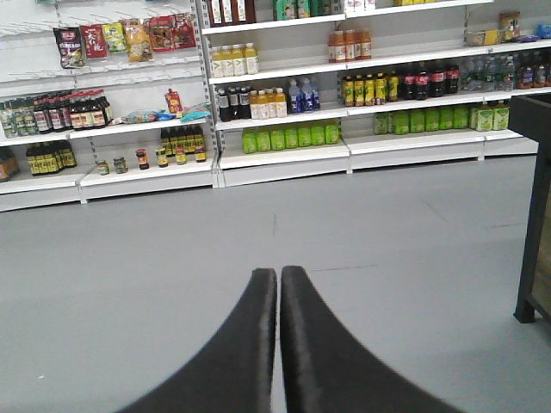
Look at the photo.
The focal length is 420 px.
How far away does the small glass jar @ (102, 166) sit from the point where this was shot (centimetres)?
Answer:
289.6
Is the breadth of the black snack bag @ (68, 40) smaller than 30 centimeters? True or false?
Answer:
True.
